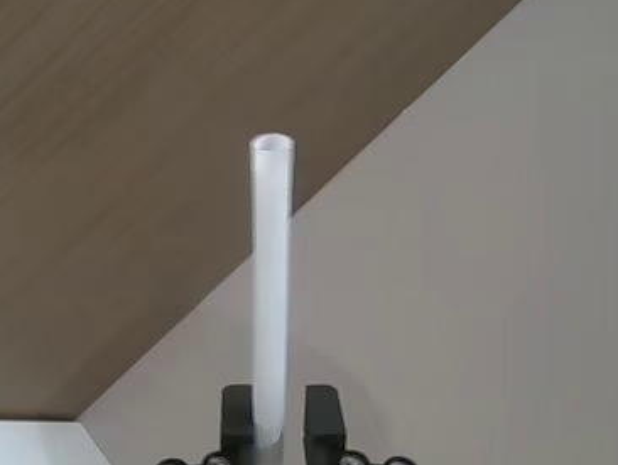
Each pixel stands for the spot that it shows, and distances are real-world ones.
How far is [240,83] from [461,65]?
0.303m

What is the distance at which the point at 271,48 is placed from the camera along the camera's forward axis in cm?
47.6

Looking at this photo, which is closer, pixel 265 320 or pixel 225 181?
pixel 265 320

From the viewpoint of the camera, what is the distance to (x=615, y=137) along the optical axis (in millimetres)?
653

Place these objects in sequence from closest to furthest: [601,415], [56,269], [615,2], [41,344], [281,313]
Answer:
[281,313], [56,269], [41,344], [601,415], [615,2]

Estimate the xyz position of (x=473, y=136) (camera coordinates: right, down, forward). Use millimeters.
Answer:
(164, -96, 689)

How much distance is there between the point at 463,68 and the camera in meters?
0.695

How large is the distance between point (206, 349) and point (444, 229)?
288 mm

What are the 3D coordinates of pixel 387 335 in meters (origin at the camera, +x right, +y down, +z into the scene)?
(0.079, 0.105, 0.680)

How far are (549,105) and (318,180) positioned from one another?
23.7cm

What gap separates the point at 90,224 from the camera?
0.475 metres

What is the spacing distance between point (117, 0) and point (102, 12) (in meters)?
0.010

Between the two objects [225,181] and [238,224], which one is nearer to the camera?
[225,181]

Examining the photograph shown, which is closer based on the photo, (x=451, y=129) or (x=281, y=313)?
(x=281, y=313)

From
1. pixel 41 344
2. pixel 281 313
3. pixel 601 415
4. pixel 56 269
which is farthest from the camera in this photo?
pixel 601 415

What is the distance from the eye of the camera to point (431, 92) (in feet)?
2.305

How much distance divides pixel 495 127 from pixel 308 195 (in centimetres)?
20.0

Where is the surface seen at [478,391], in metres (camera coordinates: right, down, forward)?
(0.159, 0.150, 0.633)

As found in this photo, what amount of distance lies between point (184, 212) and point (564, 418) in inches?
15.20

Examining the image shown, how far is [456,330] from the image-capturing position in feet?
2.136

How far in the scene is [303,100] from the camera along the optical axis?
56.0 centimetres

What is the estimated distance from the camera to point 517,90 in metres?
0.683

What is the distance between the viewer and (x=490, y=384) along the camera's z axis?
24.85 inches
